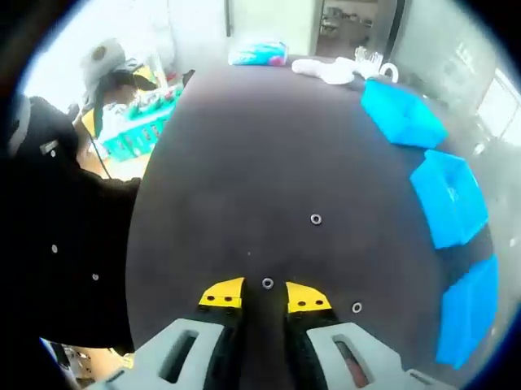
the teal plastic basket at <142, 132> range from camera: 94.9 cm.
